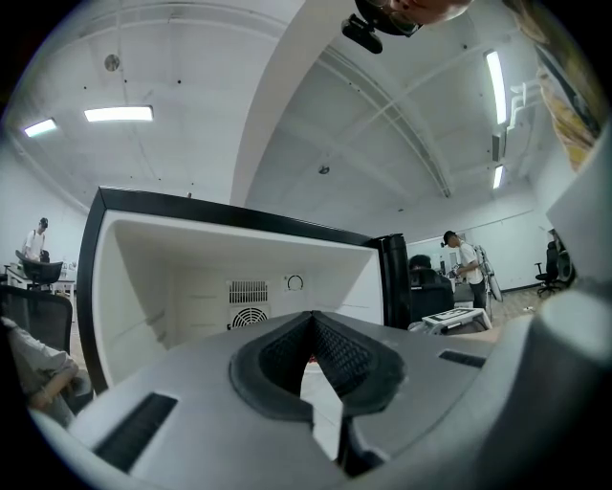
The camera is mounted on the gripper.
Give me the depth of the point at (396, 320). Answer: 0.22 meters.
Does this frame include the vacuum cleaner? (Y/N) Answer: N.
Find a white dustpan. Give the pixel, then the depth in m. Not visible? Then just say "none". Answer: none
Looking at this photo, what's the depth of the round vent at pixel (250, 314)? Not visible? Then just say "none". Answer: 0.29 meters.
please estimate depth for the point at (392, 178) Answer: 3.16 meters.
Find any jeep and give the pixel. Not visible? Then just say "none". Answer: none
